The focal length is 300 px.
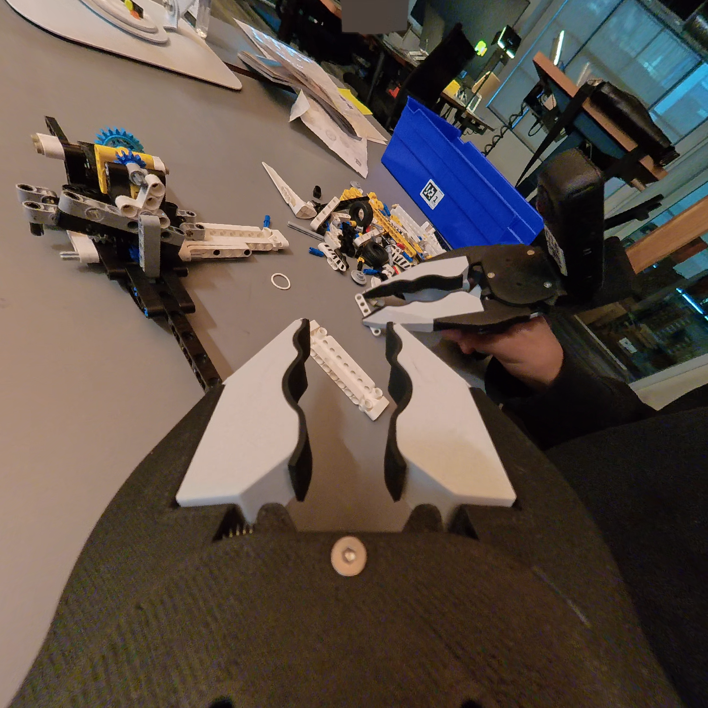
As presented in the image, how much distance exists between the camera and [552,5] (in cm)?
449.0

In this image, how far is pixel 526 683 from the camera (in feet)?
0.12

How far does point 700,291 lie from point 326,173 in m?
5.49

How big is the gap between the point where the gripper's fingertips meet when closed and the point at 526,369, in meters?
0.22

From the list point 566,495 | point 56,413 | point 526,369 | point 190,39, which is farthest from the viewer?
point 190,39

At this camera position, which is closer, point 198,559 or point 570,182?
point 198,559

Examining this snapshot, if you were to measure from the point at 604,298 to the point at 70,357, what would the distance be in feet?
9.27

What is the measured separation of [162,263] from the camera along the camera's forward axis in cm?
18.0

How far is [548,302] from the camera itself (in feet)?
0.76

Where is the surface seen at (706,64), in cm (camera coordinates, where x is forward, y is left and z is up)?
(391.5, -464.9, 381.8)

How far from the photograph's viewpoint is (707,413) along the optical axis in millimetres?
218

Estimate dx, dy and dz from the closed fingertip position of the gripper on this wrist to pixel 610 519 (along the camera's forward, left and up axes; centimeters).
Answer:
(4.2, -16.9, -12.3)

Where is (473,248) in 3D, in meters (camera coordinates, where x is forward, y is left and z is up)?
(0.280, -0.113, 0.099)

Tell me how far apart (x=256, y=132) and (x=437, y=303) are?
321 mm

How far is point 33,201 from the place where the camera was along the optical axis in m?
0.15

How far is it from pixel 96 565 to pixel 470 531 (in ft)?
0.23

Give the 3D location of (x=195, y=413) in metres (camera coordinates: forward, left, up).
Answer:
(0.084, 0.044, -0.017)

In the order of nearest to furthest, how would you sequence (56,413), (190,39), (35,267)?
(56,413) < (35,267) < (190,39)

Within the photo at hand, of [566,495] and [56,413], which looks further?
[56,413]

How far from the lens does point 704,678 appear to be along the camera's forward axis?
0.13 meters

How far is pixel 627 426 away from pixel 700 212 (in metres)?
2.80

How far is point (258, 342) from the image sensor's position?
0.21 meters

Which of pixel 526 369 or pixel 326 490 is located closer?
pixel 326 490

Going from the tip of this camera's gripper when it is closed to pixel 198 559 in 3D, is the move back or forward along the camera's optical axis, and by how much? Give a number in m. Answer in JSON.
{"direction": "back", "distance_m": 0.103}

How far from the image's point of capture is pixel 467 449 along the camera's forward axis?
7.3 cm

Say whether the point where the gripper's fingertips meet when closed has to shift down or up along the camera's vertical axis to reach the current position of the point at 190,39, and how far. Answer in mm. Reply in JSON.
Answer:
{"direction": "up", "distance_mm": 406}

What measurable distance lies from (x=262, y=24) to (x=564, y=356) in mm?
4966
